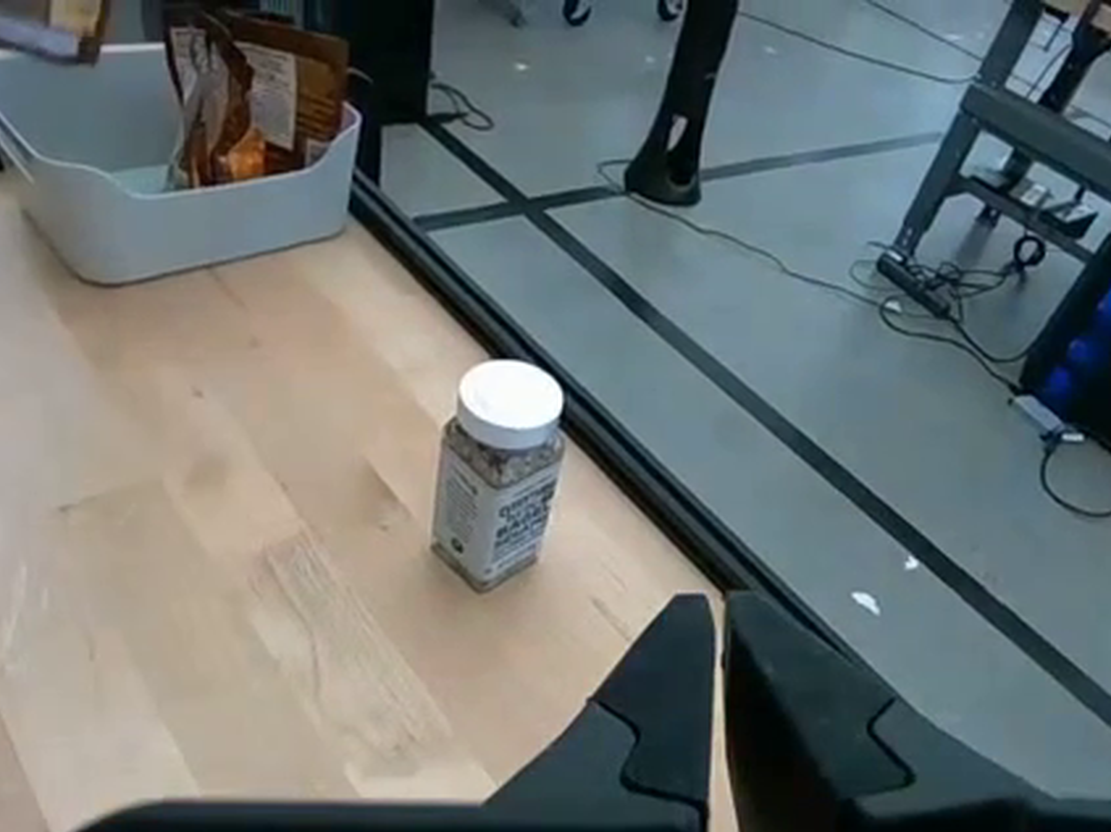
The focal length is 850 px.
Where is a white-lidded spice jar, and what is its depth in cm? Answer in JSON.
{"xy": [505, 444], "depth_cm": 35.3}
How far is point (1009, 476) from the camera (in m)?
2.027
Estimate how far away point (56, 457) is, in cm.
41.3
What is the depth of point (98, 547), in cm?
38.4
